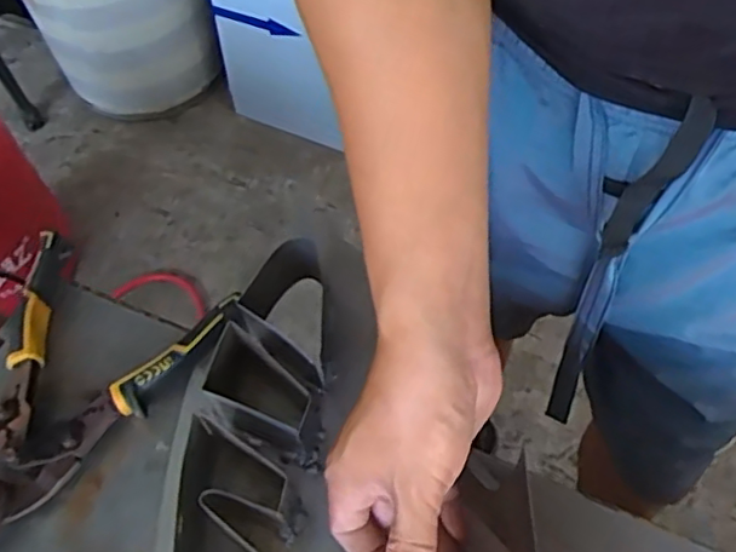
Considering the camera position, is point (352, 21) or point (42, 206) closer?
point (352, 21)

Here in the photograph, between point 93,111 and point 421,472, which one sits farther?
point 93,111

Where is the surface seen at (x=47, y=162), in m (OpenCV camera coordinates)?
(-0.749, -0.265, 1.666)

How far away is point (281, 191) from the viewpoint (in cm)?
157.5

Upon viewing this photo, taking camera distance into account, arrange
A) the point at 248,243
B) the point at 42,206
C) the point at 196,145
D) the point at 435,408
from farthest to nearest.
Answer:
the point at 196,145, the point at 248,243, the point at 42,206, the point at 435,408

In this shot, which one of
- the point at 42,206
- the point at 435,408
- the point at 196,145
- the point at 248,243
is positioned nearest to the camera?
the point at 435,408

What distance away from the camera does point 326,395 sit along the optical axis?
46.8 cm

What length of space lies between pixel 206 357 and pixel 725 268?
0.358 meters

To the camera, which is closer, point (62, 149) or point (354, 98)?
point (354, 98)

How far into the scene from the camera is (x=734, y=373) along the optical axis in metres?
0.535

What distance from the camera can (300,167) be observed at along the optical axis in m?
1.594

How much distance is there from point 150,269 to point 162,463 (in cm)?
104.8

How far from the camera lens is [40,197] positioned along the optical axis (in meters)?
1.297

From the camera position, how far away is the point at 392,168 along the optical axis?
32.2 cm

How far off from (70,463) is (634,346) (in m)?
0.422

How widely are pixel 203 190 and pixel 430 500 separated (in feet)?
4.503

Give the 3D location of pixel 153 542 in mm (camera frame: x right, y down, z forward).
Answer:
(-128, 159, 429)

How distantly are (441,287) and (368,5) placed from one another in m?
0.131

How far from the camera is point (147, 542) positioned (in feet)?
1.406

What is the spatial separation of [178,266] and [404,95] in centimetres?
122.8

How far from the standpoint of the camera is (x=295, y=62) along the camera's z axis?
154.9cm

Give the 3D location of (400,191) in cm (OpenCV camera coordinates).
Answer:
(1.5, -3.9, 32.2)

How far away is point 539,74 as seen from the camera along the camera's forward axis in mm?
443
